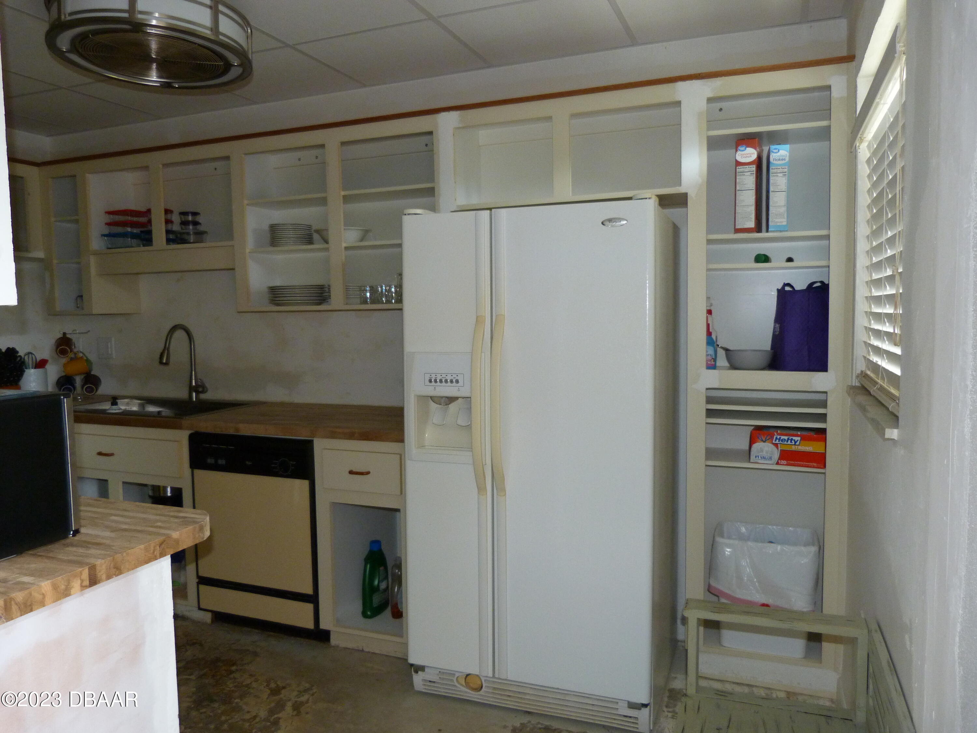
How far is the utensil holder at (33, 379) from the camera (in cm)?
361.5
